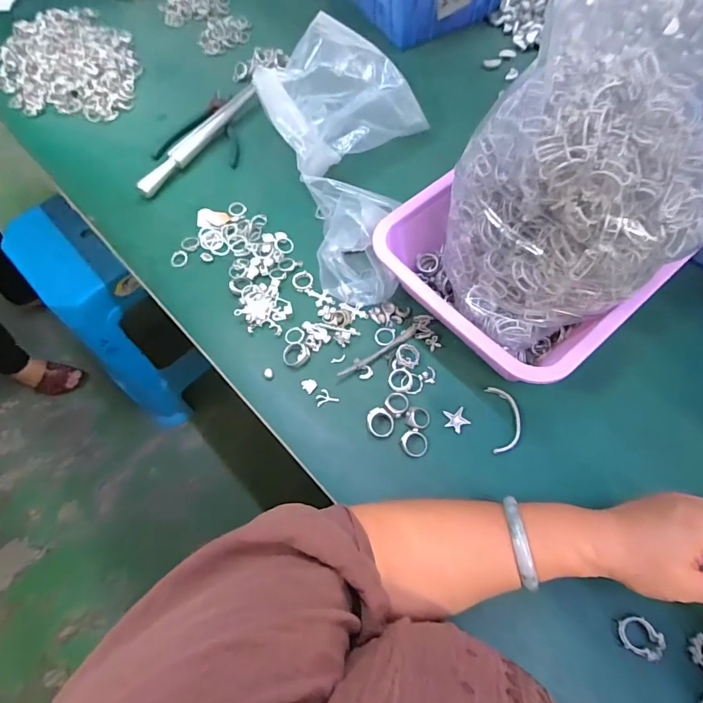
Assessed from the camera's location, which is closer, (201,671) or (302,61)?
(201,671)

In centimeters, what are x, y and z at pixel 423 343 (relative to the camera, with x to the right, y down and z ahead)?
(7.6, -0.8, 44.5)

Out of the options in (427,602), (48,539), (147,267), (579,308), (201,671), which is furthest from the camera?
(48,539)

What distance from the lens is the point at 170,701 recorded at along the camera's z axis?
0.15 metres

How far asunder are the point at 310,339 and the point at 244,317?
3.04 inches

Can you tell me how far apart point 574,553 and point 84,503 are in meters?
1.21

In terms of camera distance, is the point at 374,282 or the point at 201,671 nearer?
the point at 201,671

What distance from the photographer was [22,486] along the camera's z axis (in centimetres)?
114.4

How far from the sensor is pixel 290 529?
0.26 m

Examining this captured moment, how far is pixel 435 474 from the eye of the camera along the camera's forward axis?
1.280 feet

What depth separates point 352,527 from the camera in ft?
0.99

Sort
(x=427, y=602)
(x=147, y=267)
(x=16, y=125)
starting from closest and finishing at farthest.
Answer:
(x=427, y=602) → (x=147, y=267) → (x=16, y=125)

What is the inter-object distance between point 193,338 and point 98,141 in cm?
36.2

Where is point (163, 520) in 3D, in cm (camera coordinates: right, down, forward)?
(-48.8, 44.3, 112.3)

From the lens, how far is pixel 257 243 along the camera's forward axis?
51.4 centimetres

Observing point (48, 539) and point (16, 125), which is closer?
point (16, 125)

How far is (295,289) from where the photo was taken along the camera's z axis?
1.602ft

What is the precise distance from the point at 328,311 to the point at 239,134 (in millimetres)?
312

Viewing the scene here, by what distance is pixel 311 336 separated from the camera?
0.46 metres

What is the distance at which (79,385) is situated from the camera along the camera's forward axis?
124.6cm

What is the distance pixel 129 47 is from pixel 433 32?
468 mm

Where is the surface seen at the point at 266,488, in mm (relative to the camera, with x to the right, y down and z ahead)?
(-202, 331, 1026)

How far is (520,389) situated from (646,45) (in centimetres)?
55.2
